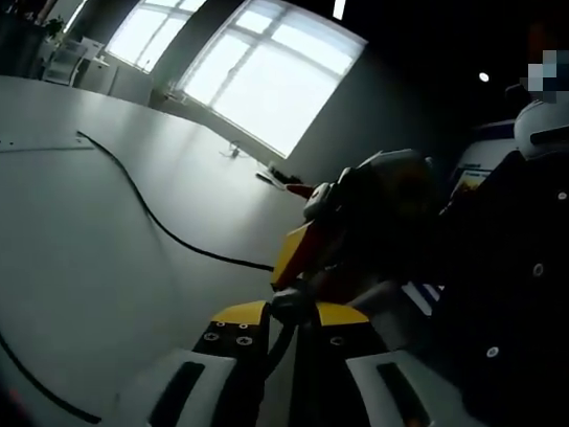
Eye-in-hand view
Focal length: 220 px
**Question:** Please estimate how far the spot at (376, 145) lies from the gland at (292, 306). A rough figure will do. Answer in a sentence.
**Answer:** It's about 2.4 metres.

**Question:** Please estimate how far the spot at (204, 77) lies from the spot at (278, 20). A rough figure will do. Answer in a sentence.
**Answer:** It's about 1.3 metres.

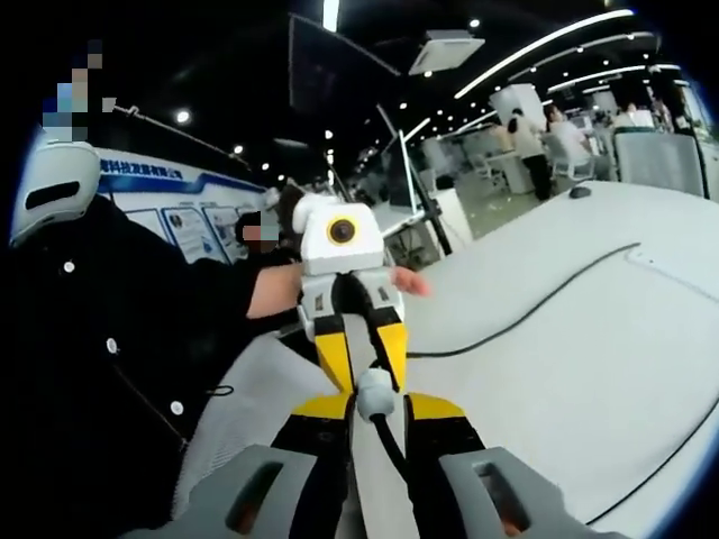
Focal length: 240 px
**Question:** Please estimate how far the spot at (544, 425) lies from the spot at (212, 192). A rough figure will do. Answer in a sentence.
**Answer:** It's about 3.1 metres.

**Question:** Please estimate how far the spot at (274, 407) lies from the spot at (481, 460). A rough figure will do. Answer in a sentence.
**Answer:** It's about 0.3 metres.

